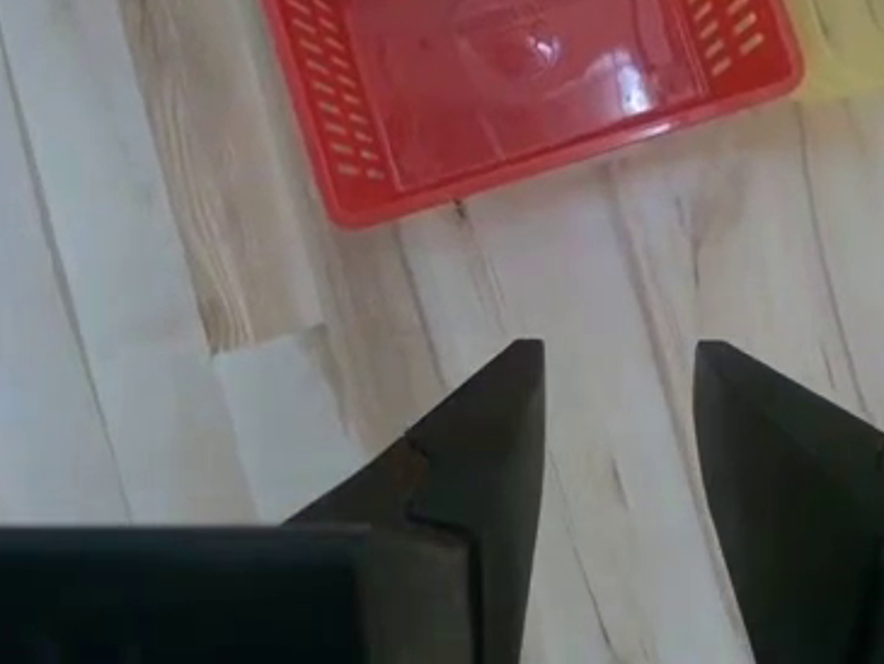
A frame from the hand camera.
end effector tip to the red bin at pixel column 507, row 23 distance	0.211 metres
